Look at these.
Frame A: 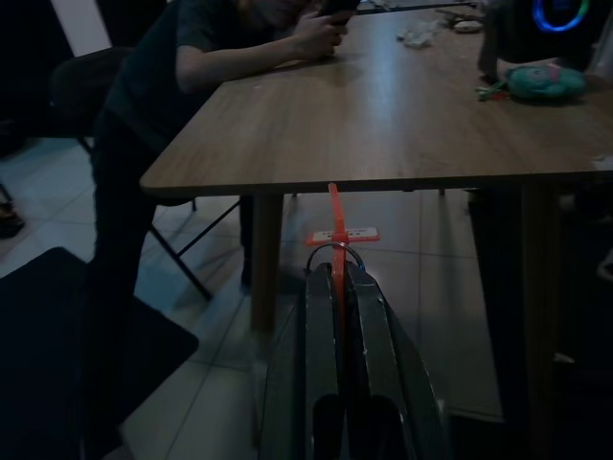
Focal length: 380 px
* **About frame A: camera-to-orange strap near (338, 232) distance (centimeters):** 12.2
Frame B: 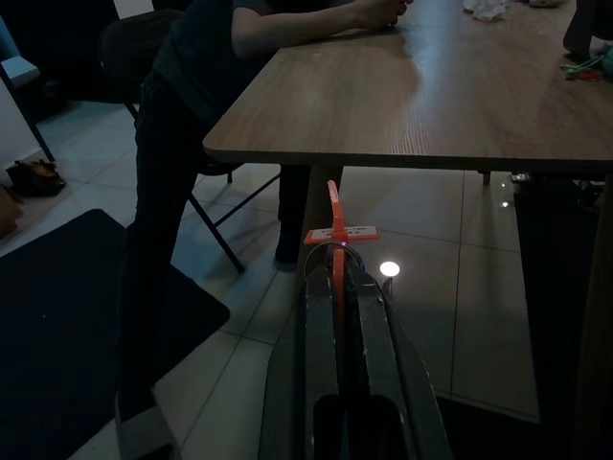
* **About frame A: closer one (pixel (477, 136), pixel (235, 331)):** pixel (477, 136)
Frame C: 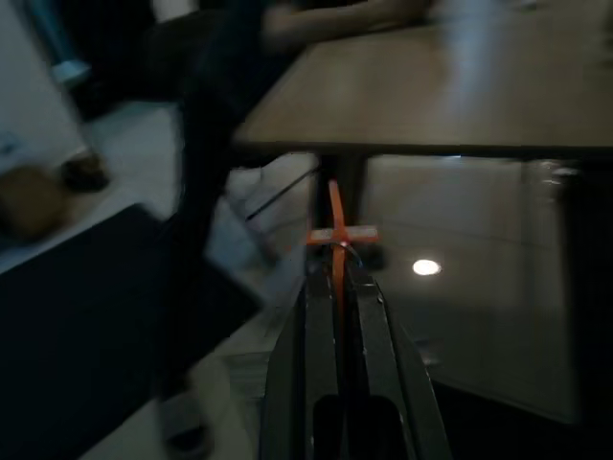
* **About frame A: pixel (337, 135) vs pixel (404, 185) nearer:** pixel (404, 185)
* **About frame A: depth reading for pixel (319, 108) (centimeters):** 62.9
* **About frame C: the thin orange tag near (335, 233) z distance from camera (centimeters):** 11.9
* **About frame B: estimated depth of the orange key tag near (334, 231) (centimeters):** 11.8
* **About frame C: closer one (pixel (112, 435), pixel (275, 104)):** pixel (275, 104)
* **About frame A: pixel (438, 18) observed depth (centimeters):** 110.0
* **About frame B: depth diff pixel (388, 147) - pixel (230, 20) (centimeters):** -51.8
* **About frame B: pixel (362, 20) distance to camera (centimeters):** 78.0
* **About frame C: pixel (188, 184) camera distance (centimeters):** 102.9
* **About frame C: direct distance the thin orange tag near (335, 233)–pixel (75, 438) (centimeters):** 107.8
